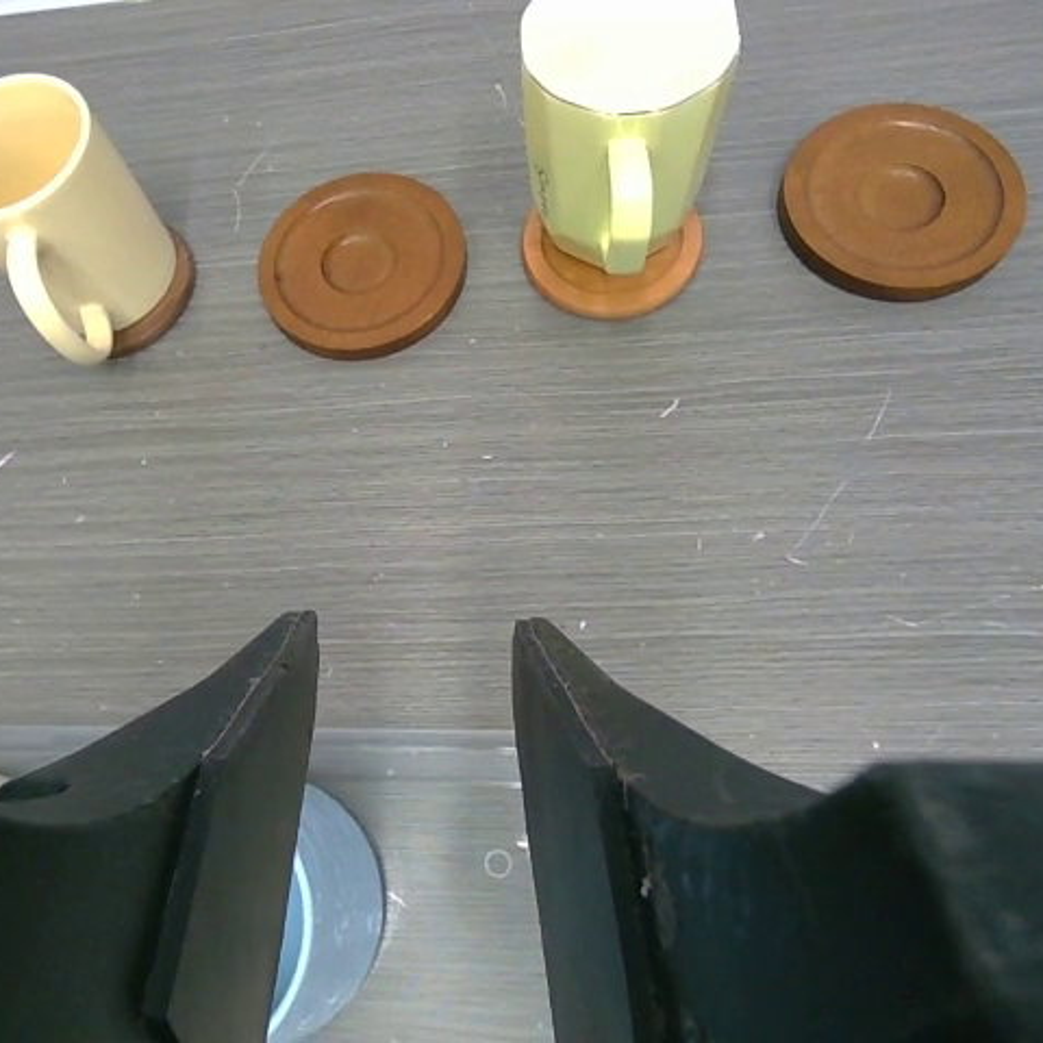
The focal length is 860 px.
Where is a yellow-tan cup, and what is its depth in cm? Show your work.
Location: (626, 77)
Endpoints: (526, 136), (713, 136)
Size in the image = 713 - 526 = 187 px
Physical size ~ 7.5 cm
Distance from the camera = focal length * physical size / size in the image = 860 * 7.5 / 187 = 34.5 cm
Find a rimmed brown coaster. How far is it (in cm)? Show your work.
Location: (902, 200)
Endpoints: (790, 164), (1015, 239)
Size in the image = sqrt((1015 - 790)**2 + (239 - 164)**2) = 237 px
Physical size ~ 10.7 cm
Distance from the camera = focal length * physical size / size in the image = 860 * 10.7 / 237 = 38.8 cm
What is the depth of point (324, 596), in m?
0.391
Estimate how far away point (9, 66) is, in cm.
54.3
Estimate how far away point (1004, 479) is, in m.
0.366
